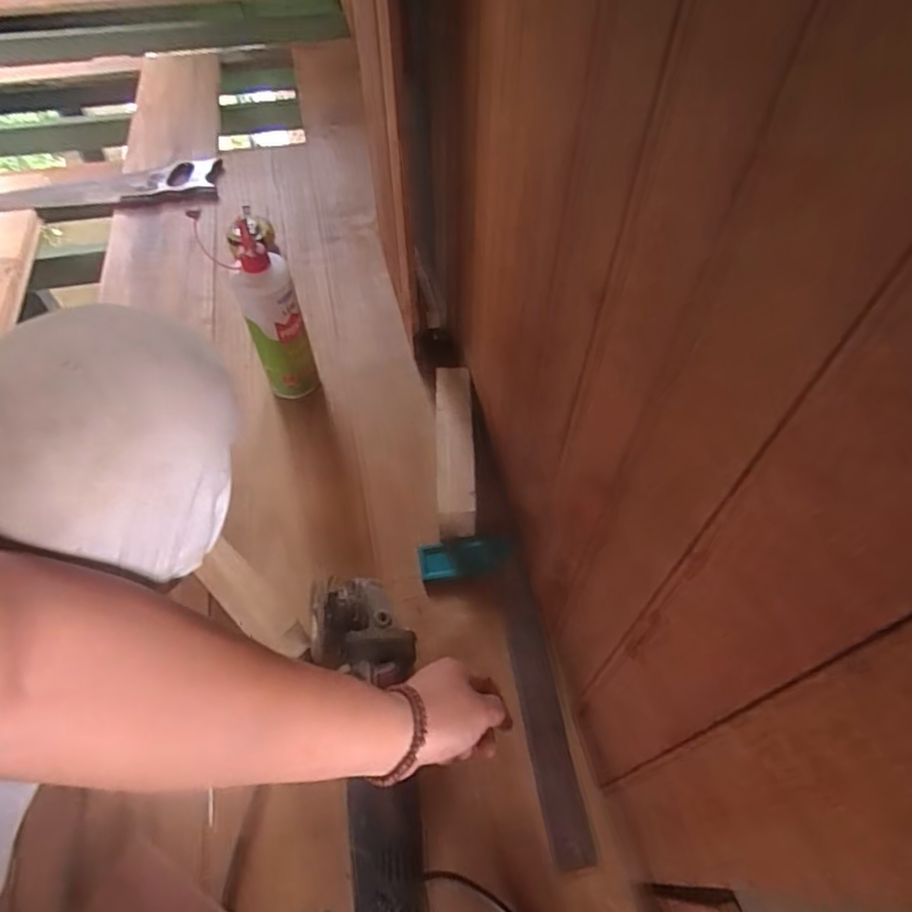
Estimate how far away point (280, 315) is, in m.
0.653
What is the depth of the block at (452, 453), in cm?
67.0
